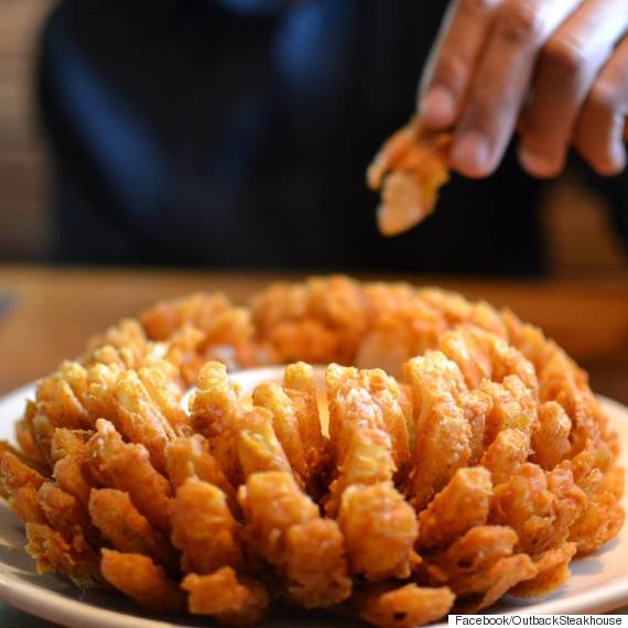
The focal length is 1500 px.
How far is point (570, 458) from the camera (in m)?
0.418
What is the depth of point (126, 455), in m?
0.390
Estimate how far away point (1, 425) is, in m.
0.488
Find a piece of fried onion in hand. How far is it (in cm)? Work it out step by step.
Pixel: (409, 175)
Endpoints: (389, 235), (424, 128)
Apparent size = √((424 − 389)² + (235 − 128)²) = 113 px
Physical size ≈ 3.9 cm
Distance from the camera = focal length × physical size / apparent size = 1500 × 3.9 / 113 = 51.8 cm
